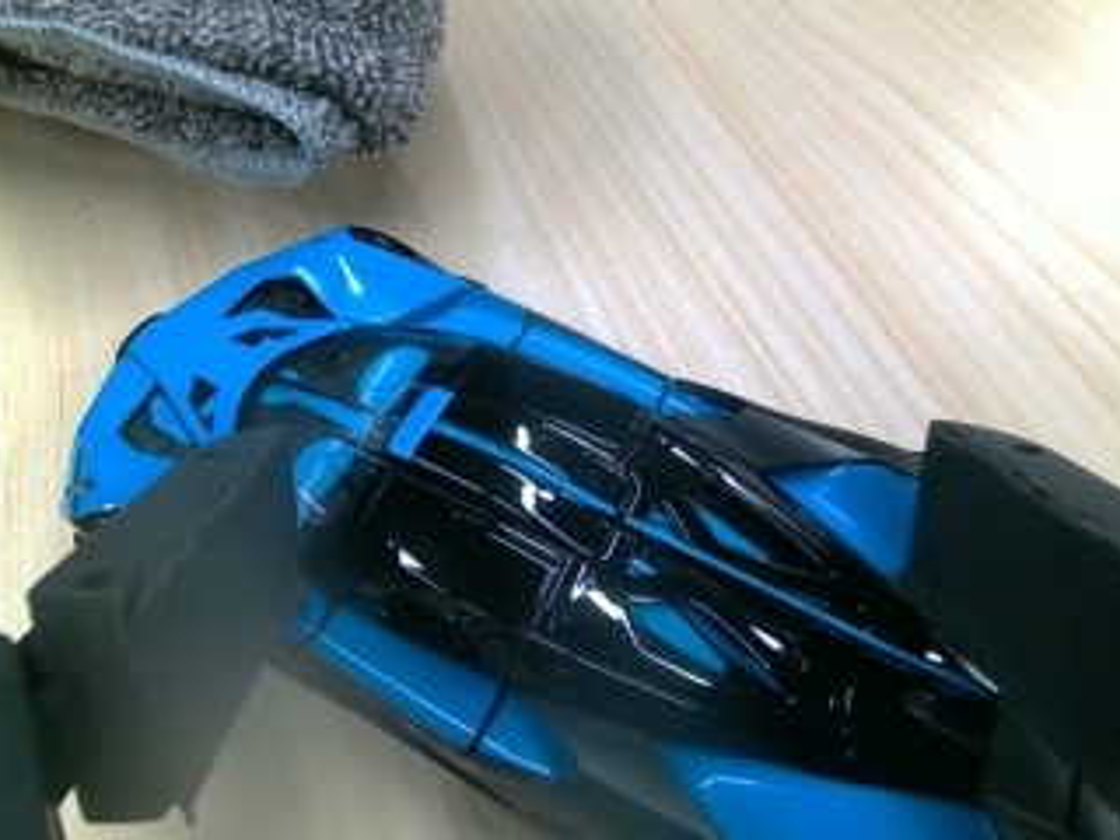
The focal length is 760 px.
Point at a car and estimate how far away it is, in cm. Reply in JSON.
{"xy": [600, 607], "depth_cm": 8.1}
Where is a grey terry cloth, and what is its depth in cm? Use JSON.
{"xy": [250, 85], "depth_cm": 11.9}
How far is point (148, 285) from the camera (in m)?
0.16
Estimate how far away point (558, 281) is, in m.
0.16
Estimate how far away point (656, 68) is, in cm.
19.3
